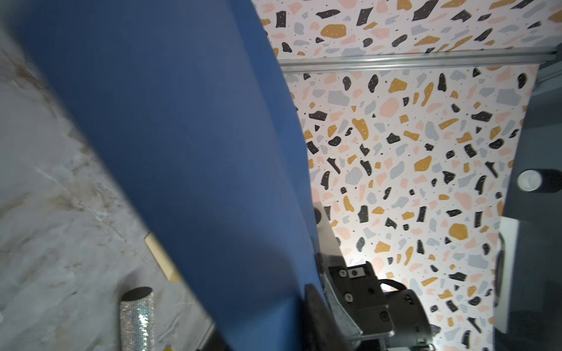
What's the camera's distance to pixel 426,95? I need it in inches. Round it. 24
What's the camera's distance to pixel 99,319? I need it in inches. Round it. 10
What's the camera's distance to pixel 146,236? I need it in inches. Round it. 13
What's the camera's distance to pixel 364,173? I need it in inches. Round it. 26
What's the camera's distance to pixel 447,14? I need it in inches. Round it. 17
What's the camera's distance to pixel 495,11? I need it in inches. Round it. 17
